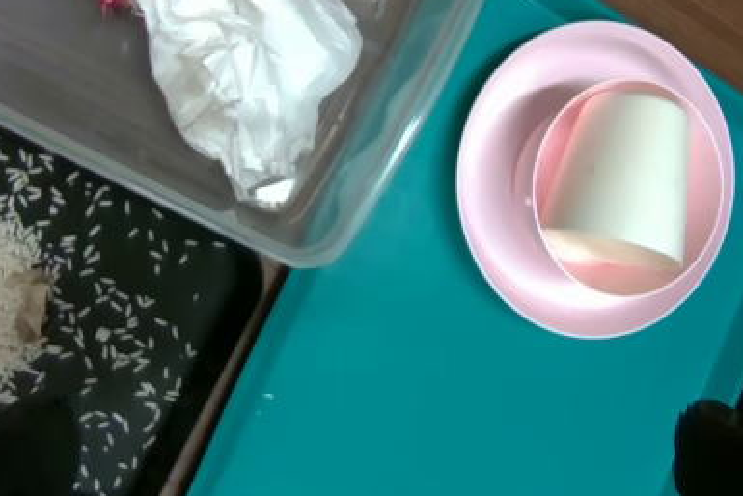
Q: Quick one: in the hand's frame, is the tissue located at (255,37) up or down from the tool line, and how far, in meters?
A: up: 0.011 m
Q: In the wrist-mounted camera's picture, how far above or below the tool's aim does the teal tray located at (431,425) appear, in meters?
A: down: 0.209 m
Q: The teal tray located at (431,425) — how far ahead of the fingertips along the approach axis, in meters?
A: ~0.204 m
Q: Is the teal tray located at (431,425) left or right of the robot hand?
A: right
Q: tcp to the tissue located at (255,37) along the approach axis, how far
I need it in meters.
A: ~0.234 m
